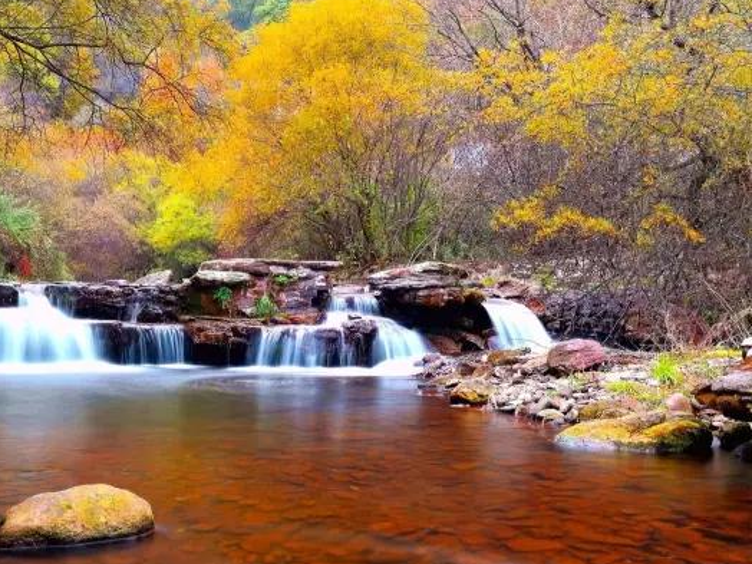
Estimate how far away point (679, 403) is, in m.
8.508
